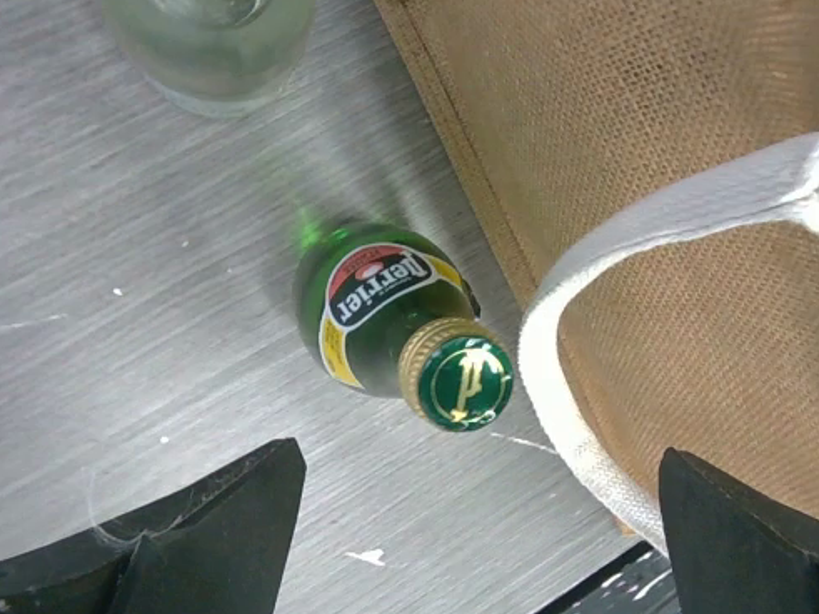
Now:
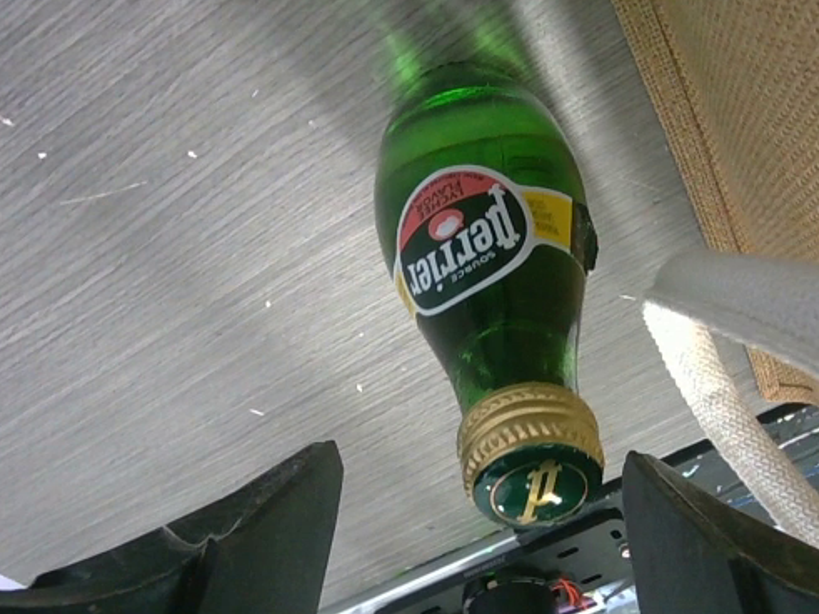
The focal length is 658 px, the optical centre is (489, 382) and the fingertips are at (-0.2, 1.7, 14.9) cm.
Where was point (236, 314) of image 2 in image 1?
[128, 450]
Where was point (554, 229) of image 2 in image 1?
[449, 276]
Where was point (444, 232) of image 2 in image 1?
[369, 274]
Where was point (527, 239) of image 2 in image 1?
[433, 275]
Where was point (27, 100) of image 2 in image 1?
out of view
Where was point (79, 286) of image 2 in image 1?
out of view
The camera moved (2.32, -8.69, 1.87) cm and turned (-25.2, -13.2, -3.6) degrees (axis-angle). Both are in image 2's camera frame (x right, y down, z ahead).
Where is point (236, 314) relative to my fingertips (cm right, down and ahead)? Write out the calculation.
Same point in image 1: (128, 450)
Lens distortion: small
Without the rotation = (128, 450) rotated by (25.2, 13.2, 3.6) degrees = (299, 140)
Shift in y = 140 - 314 = -174 px
Pixels from centre = 140 - 382 = -242 px
Depth = (focal length * move down - pixels from centre * move ahead) / shift = (658 * (-8.69) - (-242) * 1.87) / (-174) = (-5718.02 - (-452.54)) / (-174) = -5265.48 / (-174) = 30.3 cm
Right of the camera = (x - centre x) * depth / focal length = (236 - 489) * 30.3 / 658 = -11.7 cm
Down from the camera = (y - centre y) * depth / focal length = (314 - 382) * 30.3 / 658 = -3.1 cm
Offset = (right, down, depth) - fingertips = (-11.7, -3.1, 30.3) - (-0.2, 1.7, 14.9) = (-11.5, -4.8, 15.4) cm
Between the fingers? no
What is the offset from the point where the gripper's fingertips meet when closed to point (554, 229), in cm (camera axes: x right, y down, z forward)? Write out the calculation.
Same point in image 1: (449, 276)
Lens distortion: small
Without the rotation = (449, 276) rotated by (25.2, 13.2, 3.6) degrees = (631, -71)
Shift in y = -71 - 229 = -300 px
Pixels from centre = -71 - 382 = -453 px
Depth = (focal length * move down - pixels from centre * move ahead) / shift = (658 * (-8.69) - (-453) * 1.87) / (-300) = (-5718.02 - (-847.11)) / (-300) = -4870.91 / (-300) = 16.2 cm
Right of the camera = (x - centre x) * depth / focal length = (554 - 489) * 16.2 / 658 = 1.6 cm
Down from the camera = (y - centre y) * depth / focal length = (229 - 382) * 16.2 / 658 = -3.8 cm
Offset = (right, down, depth) - fingertips = (1.6, -3.8, 16.2) - (-0.2, 1.7, 14.9) = (1.8, -5.5, 1.3) cm
Between the fingers? no
